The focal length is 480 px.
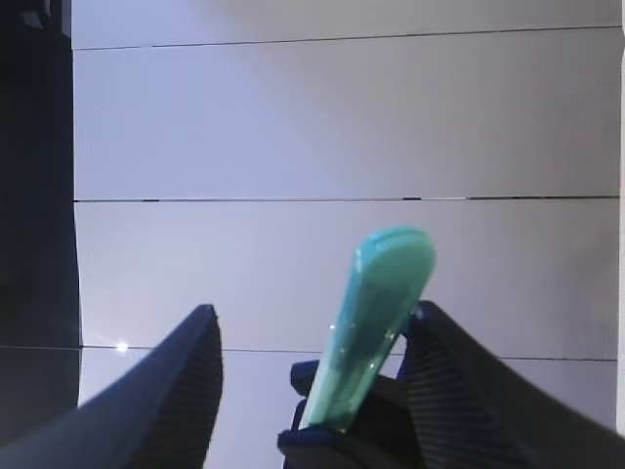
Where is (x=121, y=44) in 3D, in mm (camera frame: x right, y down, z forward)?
(-487, -434, 1224)

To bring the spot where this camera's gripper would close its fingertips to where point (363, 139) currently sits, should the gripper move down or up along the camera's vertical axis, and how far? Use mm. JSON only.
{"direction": "up", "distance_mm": 209}

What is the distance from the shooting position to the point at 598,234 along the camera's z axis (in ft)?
3.539

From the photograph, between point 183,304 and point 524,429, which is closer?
point 524,429

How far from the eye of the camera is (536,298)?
110.1cm

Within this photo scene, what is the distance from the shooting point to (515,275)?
1106 millimetres

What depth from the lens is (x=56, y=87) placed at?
8.970ft

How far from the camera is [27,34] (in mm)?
2828

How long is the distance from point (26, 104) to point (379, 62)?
2422mm

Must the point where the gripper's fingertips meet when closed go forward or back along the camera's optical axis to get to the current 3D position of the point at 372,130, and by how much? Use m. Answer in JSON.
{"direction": "forward", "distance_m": 1.020}

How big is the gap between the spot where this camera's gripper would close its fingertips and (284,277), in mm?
1061

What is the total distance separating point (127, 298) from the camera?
1232 millimetres

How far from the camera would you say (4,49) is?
2853 millimetres

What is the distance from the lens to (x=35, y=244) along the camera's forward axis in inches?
106.38

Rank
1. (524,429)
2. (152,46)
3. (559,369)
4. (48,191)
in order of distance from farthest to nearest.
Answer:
(48,191)
(152,46)
(559,369)
(524,429)

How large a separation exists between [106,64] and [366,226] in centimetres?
77.7

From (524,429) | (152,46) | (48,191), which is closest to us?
(524,429)

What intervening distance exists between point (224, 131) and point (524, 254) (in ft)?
2.523

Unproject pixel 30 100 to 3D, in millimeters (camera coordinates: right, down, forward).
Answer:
(-1606, -658, 2745)

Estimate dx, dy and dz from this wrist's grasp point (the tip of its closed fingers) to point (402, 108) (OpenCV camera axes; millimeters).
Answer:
(210, -277, 1010)

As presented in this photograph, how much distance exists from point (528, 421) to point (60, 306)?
301.7 cm

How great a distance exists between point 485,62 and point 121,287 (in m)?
1.041

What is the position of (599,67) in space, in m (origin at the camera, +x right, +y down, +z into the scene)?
(0.626, -0.325, 1.062)

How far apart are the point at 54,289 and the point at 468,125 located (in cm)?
247.0

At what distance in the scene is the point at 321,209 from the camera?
1159 mm

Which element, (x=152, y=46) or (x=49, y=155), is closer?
(x=152, y=46)
